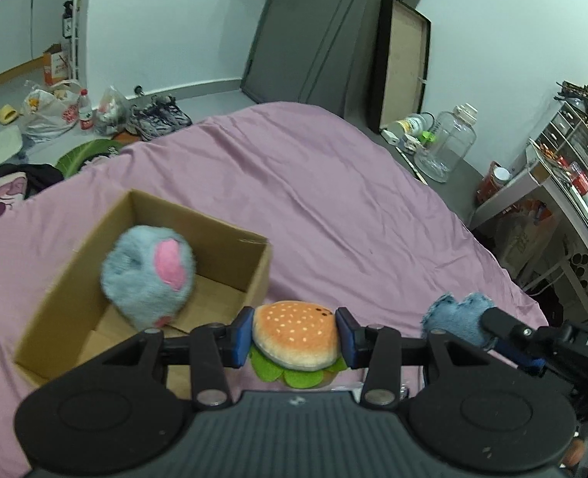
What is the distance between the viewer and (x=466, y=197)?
0.684 metres

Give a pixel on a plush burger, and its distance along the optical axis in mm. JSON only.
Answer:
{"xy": [296, 341], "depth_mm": 120}

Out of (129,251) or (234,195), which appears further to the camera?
(234,195)

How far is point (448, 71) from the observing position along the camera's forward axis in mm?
772

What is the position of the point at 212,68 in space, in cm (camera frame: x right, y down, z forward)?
(-42.6, -89.8, 127.6)

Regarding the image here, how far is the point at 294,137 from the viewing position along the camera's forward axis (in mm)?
511

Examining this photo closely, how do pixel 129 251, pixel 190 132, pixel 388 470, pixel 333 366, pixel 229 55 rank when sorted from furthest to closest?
pixel 229 55, pixel 190 132, pixel 129 251, pixel 333 366, pixel 388 470

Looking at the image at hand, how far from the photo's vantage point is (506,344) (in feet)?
0.471

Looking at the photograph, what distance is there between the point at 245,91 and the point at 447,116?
1.258m

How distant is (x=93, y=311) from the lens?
221 millimetres

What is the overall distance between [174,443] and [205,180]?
380 mm

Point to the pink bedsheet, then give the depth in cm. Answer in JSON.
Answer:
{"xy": [337, 189], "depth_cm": 45.6}

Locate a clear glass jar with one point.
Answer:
(447,142)

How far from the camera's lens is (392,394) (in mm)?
59

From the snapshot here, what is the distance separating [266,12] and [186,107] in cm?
66.2

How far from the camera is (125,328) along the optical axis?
240mm

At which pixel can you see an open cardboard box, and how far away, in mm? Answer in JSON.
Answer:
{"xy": [60, 296], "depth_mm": 170}

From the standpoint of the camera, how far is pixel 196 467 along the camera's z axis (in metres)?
0.037

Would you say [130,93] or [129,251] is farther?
[130,93]

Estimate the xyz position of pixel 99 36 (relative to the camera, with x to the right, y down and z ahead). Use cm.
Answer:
(-76.7, -80.3, 71.3)

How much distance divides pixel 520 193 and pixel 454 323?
505mm
